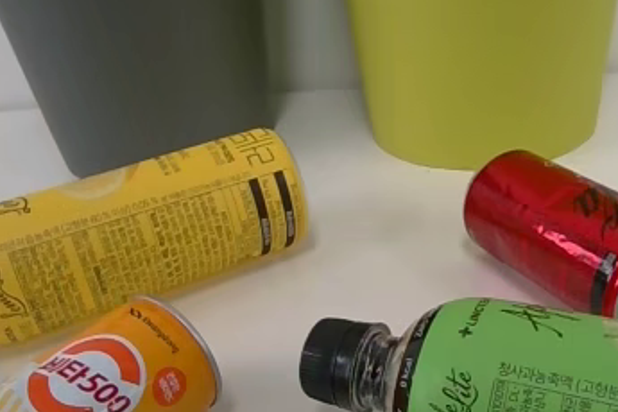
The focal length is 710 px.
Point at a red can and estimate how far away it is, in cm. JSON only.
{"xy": [583, 244], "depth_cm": 28.0}
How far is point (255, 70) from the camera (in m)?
0.496
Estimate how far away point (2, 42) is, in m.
0.603
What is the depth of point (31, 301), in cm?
30.5
